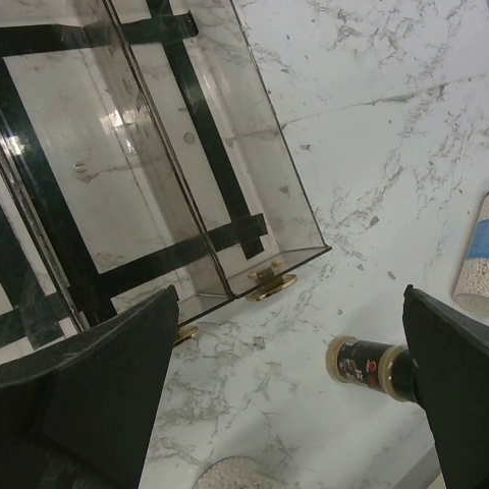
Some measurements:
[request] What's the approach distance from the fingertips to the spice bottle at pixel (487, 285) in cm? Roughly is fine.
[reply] 15
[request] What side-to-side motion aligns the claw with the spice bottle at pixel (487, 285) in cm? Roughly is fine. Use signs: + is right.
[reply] 20
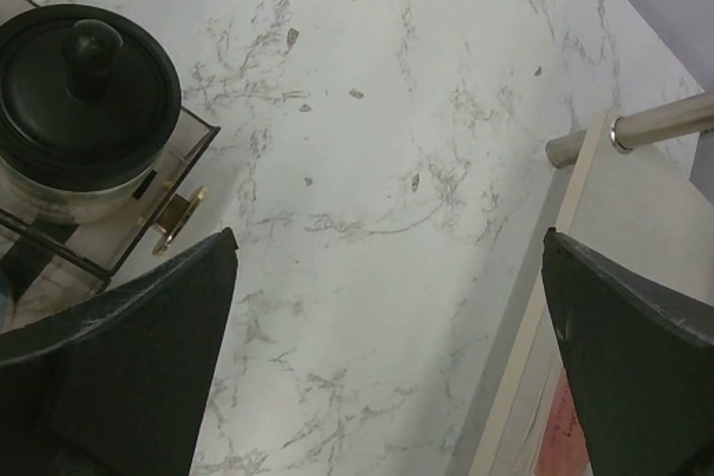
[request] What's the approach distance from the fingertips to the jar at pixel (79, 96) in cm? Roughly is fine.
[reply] 5
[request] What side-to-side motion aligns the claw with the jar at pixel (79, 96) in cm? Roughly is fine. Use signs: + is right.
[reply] -10
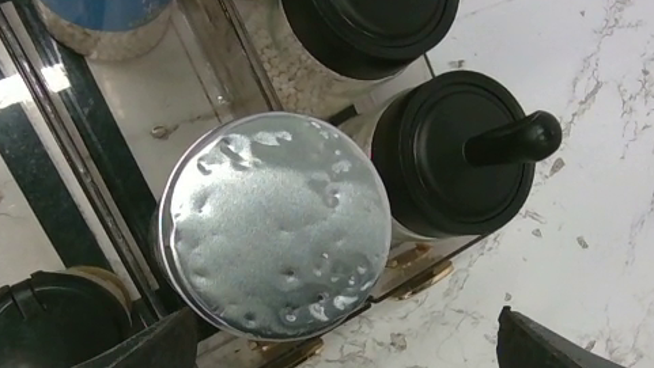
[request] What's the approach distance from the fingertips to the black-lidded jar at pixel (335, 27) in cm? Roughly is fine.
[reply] 9
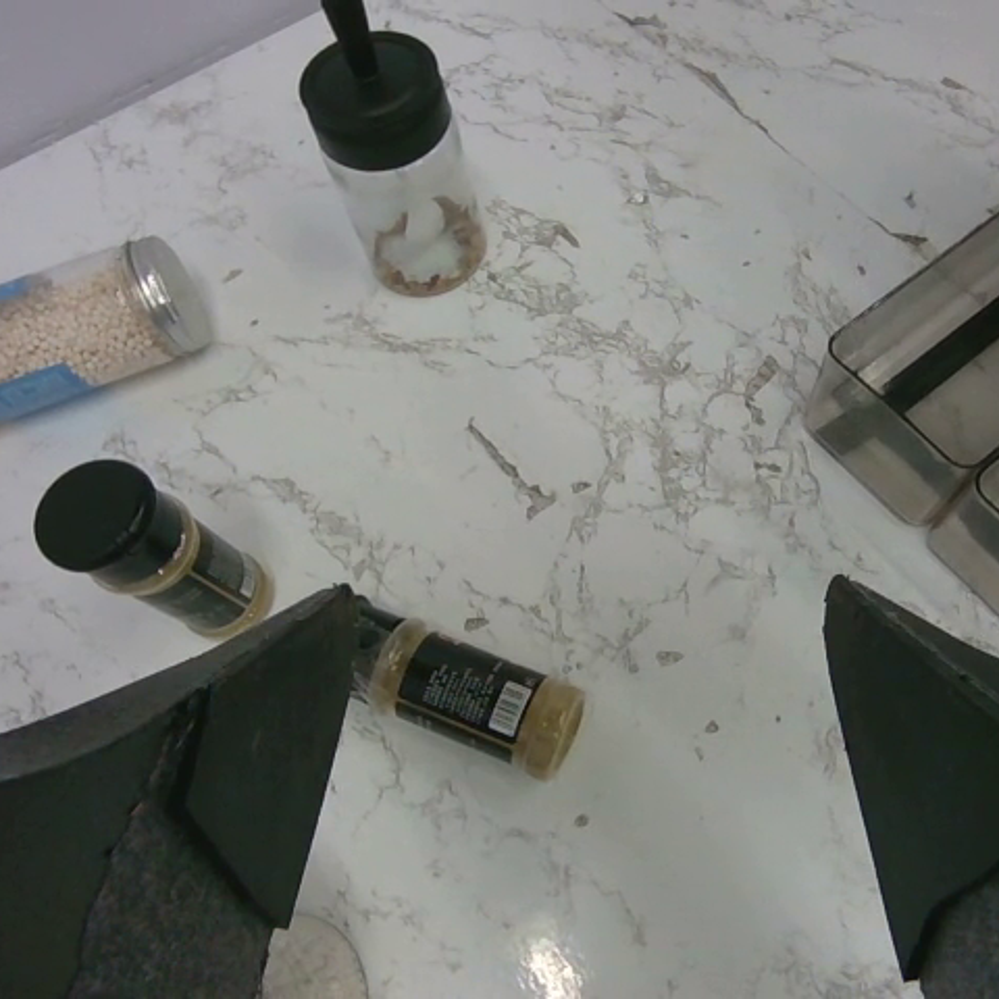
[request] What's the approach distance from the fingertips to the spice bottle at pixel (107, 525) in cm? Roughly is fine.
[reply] 9
